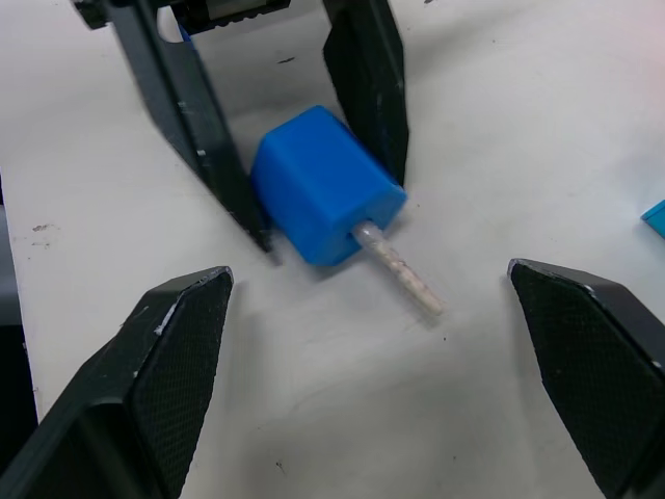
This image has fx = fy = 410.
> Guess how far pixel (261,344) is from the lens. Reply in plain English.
10.6 cm or so.
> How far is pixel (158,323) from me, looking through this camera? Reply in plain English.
That's 6.6 cm.
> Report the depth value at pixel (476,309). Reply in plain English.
Depth: 10.7 cm.
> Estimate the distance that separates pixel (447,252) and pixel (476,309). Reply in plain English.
Somewhere around 1.7 cm.
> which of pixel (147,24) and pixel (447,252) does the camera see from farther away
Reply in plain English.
That's pixel (447,252).
